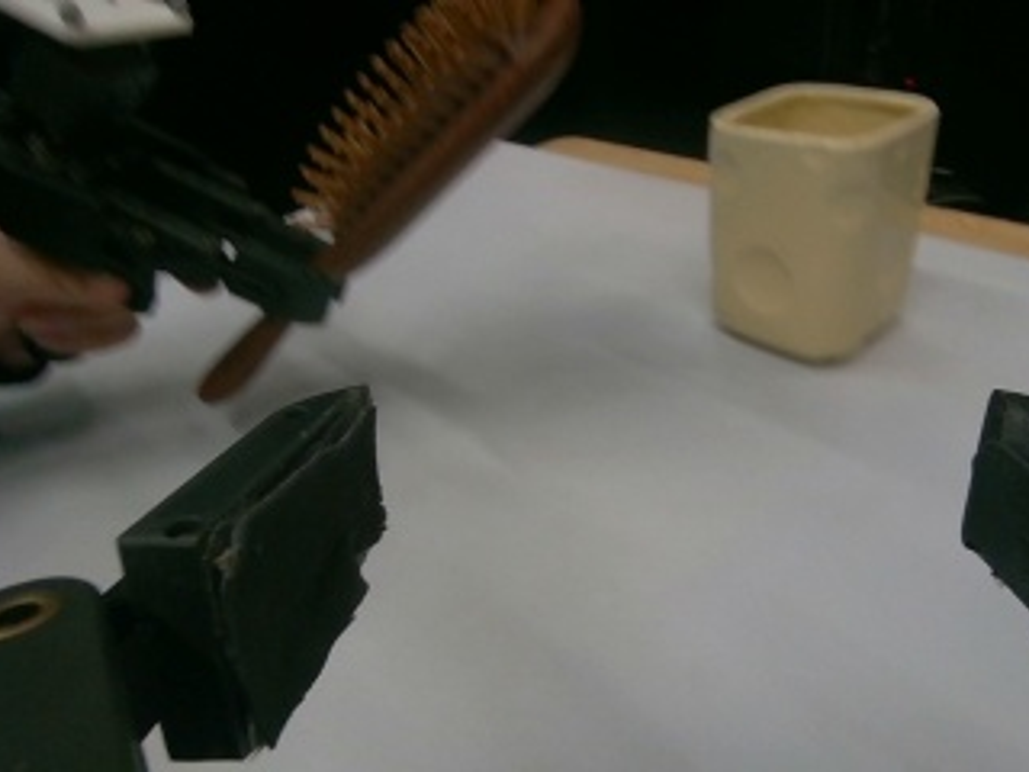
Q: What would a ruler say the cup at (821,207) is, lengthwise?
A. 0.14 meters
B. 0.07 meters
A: A
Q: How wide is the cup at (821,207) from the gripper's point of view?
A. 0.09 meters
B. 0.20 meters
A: A
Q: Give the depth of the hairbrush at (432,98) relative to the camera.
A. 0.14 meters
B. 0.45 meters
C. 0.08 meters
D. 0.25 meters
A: D
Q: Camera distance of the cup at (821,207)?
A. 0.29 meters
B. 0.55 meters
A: A
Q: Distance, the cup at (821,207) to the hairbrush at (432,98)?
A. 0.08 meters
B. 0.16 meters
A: B
